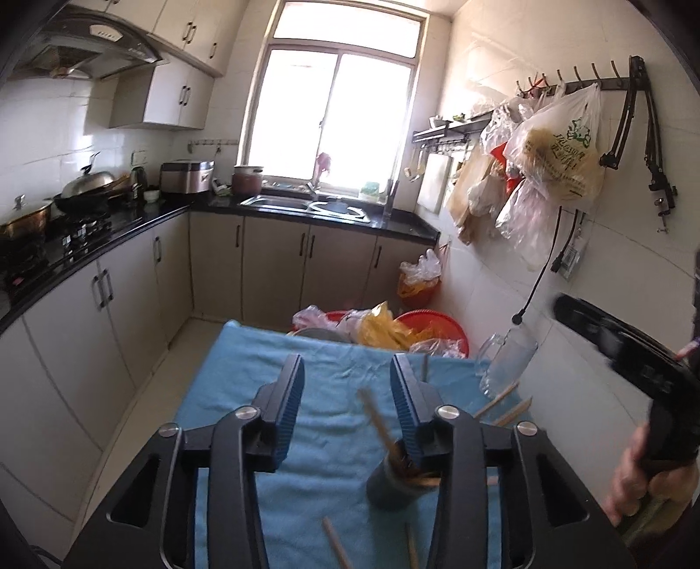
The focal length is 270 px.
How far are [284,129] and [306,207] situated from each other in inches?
29.62

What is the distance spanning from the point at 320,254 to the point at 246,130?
116.2 centimetres

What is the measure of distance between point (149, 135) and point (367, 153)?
63.06 inches

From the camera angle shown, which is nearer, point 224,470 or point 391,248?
point 224,470

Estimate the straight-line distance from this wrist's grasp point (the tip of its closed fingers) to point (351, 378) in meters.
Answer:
0.401

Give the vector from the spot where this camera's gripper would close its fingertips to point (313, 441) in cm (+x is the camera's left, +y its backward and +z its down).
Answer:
(5.3, -23.4, 19.5)

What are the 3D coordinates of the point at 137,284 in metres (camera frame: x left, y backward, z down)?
(0.935, -0.927, -0.032)

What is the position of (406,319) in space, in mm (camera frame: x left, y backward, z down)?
(-230, -1042, 110)

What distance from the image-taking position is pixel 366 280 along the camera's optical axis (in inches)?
60.76

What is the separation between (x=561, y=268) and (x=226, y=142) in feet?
6.778

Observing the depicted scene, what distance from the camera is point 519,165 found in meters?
0.521

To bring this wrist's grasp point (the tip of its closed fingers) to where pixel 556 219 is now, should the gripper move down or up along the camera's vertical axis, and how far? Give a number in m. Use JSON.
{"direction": "up", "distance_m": 0.237}

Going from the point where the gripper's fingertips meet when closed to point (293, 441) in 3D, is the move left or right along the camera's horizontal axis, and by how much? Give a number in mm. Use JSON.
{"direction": "left", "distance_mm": 82}

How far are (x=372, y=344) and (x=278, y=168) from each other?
1.586 m

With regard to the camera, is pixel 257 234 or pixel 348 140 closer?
pixel 257 234

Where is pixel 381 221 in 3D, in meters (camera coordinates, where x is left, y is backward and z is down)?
(-0.201, -1.566, -0.419)

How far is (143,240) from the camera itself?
3.010 feet

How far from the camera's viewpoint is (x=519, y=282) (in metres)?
0.740

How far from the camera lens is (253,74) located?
4.497 ft

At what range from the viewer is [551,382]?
535mm

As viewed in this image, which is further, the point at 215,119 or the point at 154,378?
the point at 215,119

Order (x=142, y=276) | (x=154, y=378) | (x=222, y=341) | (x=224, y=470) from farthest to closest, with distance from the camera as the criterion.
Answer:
(x=154, y=378) → (x=142, y=276) → (x=222, y=341) → (x=224, y=470)

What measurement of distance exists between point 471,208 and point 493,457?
39.53 inches

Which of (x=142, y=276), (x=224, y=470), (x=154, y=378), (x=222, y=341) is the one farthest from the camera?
(x=154, y=378)

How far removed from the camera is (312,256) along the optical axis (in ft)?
4.823

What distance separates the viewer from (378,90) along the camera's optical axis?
157.3cm

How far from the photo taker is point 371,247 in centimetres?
145.2
